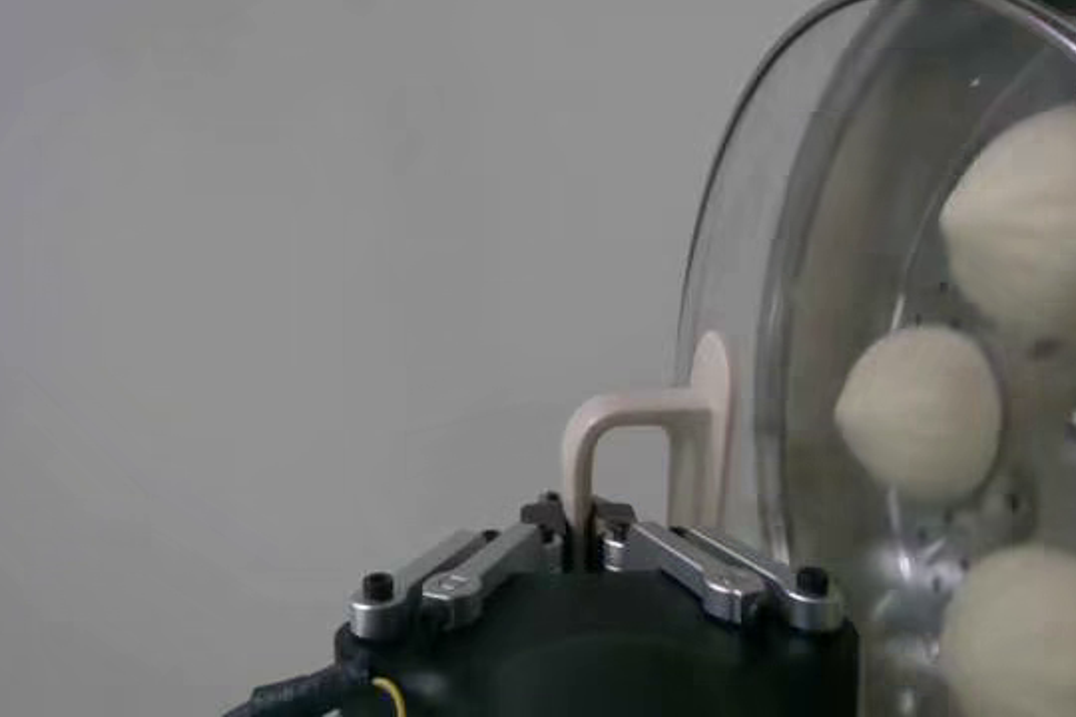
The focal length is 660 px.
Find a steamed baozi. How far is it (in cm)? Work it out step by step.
Position in the image: (919, 409)
Endpoints: (892, 486), (957, 331)
Size in pixels = √((957 - 892)² + (486 - 331)²) = 168 px
Physical size ≈ 7.3 cm
Depth = focal length × physical size / size in pixels = 660 × 7.3 / 168 = 28.7 cm
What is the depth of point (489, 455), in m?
0.549
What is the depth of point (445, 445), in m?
0.550
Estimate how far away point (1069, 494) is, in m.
0.235
